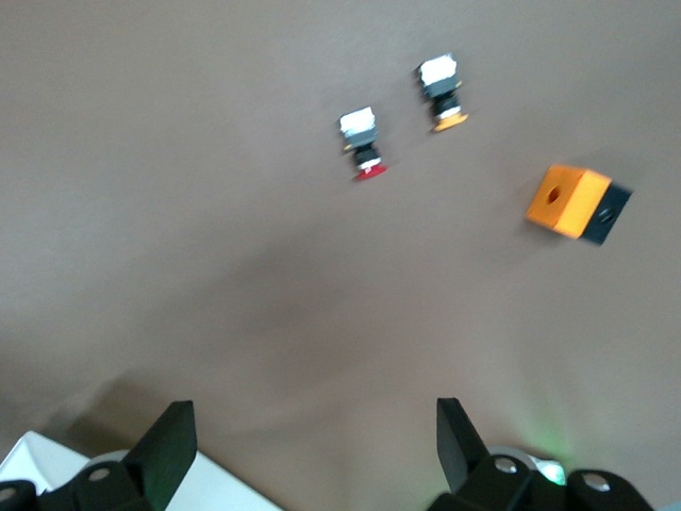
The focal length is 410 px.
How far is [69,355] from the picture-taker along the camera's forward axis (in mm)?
566

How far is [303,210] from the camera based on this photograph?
1.723ft

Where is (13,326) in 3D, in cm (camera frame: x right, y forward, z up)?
(-44.4, 55.0, -9.3)

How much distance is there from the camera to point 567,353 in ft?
2.00

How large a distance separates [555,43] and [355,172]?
0.28 meters

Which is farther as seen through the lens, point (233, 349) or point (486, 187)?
point (233, 349)

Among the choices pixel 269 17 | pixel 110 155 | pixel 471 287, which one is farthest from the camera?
pixel 471 287

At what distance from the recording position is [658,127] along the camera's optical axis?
516 millimetres

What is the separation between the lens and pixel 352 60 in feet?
1.56

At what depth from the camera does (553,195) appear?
0.50 m

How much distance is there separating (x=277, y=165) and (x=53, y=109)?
26.4 cm

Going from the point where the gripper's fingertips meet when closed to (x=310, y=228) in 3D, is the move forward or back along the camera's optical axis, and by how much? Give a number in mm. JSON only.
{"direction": "forward", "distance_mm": 369}

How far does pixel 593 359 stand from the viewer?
0.62 meters

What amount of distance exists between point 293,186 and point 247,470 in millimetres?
447

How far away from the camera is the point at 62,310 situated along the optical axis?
54.7cm

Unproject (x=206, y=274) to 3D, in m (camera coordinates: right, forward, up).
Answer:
(-0.180, 0.543, -0.022)

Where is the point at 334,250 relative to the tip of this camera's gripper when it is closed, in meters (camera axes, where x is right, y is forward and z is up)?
(0.000, 0.379, 0.068)

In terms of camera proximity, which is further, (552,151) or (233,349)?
(233,349)

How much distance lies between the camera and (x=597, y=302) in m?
0.59

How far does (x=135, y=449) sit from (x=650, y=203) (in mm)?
649

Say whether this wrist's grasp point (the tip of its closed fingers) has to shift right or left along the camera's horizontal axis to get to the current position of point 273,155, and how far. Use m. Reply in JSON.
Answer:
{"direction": "left", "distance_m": 0.073}

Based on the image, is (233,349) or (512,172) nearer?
(512,172)

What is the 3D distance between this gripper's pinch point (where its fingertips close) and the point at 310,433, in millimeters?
510

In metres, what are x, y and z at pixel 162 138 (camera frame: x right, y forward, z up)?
(-0.216, 0.490, 0.142)

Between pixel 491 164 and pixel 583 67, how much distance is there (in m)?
0.15

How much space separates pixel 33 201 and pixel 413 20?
50.6 cm

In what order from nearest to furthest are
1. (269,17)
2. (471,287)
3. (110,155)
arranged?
(269,17)
(110,155)
(471,287)
